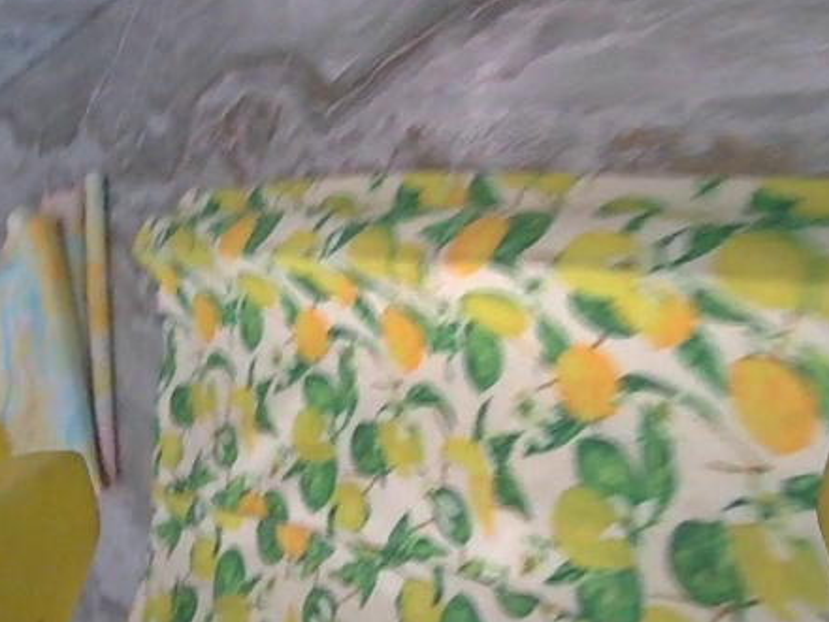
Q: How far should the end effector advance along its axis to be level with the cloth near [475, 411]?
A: 121 millimeters
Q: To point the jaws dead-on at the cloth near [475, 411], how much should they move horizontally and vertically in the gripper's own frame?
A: 8 millimeters to the right / 93 millimeters down
